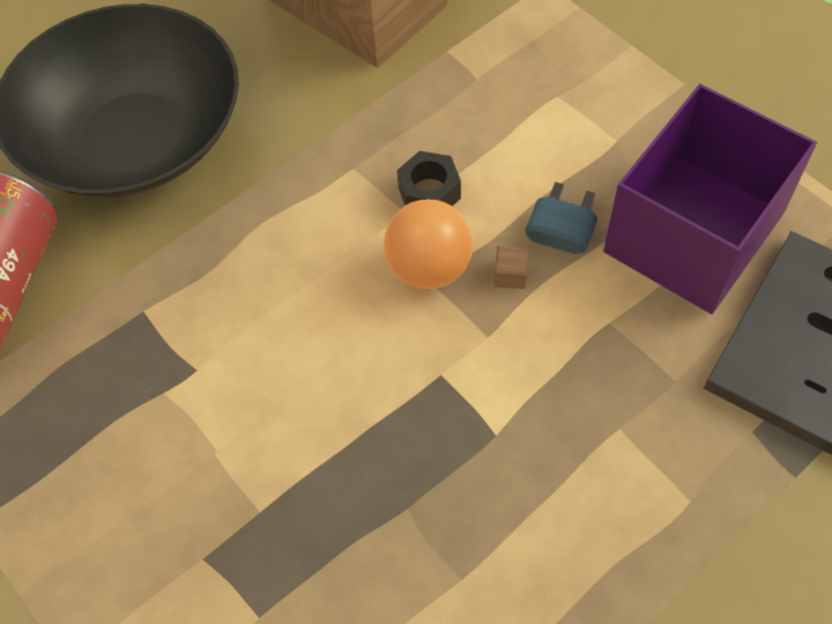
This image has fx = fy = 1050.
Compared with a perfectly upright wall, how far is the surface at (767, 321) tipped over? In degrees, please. Approximately 90°.
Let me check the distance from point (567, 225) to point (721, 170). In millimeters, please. Approximately 118 millimeters.
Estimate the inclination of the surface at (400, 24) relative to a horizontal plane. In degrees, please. Approximately 90°.
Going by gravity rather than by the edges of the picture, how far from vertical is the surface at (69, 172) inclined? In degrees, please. Approximately 52°.
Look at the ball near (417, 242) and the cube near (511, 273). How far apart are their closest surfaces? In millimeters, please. Approximately 16 millimeters.
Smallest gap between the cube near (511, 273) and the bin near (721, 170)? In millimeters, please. Approximately 51 millimeters.
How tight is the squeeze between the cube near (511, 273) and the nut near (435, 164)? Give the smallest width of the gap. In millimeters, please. Approximately 51 millimeters.
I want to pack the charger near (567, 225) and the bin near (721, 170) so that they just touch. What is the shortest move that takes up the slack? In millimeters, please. Approximately 10 millimeters.
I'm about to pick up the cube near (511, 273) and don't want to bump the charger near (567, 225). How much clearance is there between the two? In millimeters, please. Approximately 16 millimeters.
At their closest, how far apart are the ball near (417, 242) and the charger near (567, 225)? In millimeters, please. Approximately 41 millimeters.
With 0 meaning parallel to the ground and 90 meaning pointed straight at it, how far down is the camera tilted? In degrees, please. Approximately 60°.
